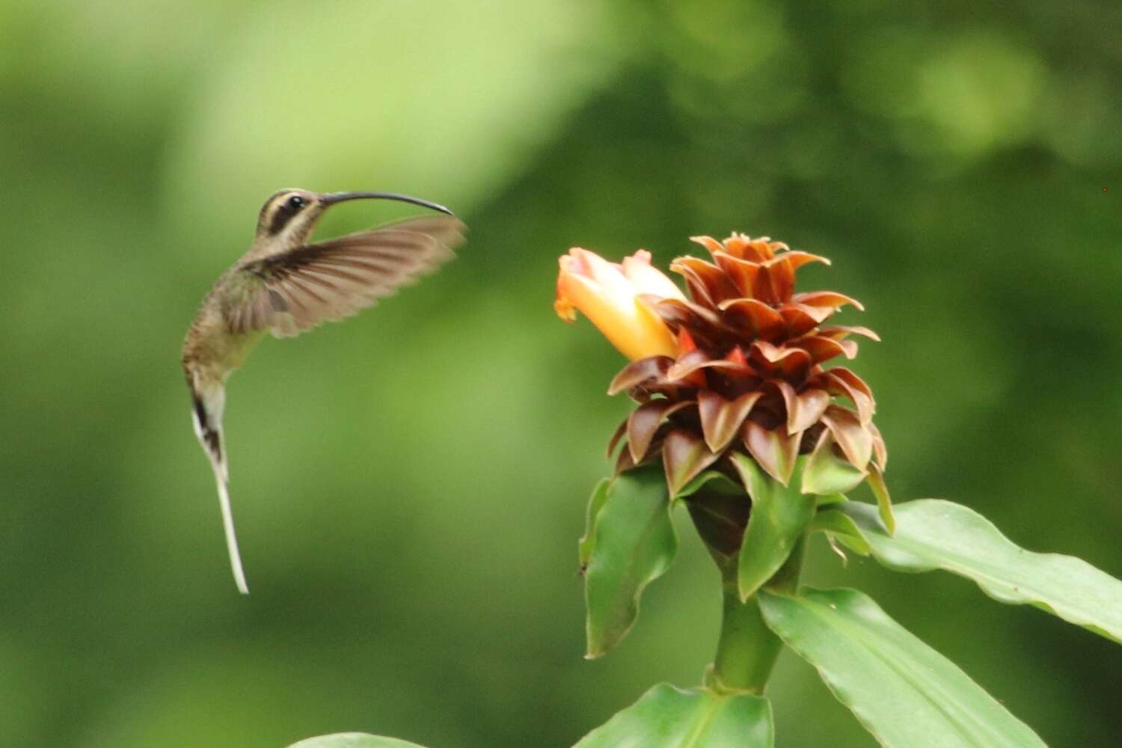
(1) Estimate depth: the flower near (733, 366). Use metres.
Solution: 0.450 m
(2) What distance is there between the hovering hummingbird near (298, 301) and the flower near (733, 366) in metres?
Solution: 0.153 m
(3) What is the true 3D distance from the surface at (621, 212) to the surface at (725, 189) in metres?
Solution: 0.043 m
